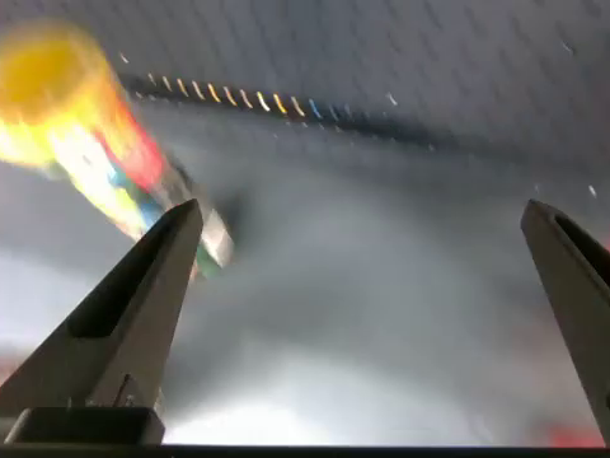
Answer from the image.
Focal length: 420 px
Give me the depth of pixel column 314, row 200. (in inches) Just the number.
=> 15.6
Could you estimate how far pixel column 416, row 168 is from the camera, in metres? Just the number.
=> 0.390
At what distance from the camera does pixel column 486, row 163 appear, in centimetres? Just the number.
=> 37.0
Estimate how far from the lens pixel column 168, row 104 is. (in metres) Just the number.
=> 0.438
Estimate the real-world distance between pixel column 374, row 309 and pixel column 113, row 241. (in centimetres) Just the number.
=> 25.7
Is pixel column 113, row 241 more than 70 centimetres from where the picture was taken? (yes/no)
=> No
